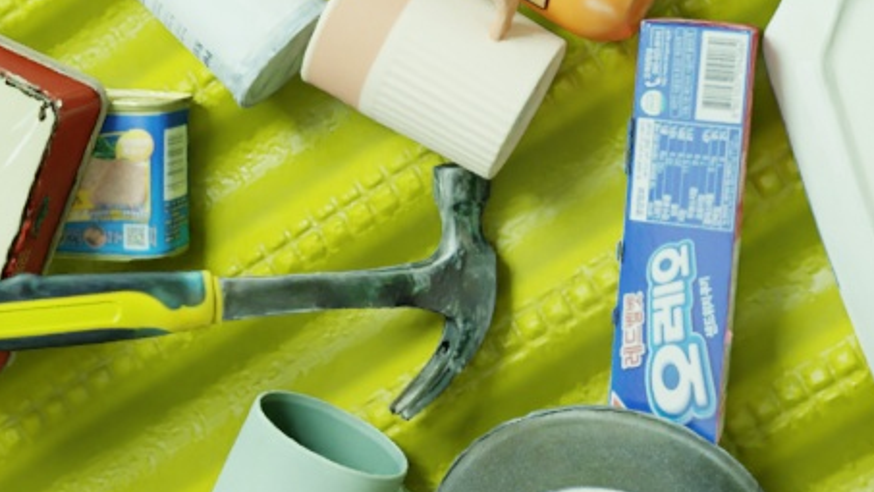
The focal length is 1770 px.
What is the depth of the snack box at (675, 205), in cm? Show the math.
Endpoints: (702, 22), (667, 420)
Real span ≈ 19.4 cm
Span in pixels = √((702 − 667)² + (420 − 22)²) = 400 px
Distance = focal length × real span ÷ span in pixels = 1770 × 19.4 ÷ 400 = 85.8 cm
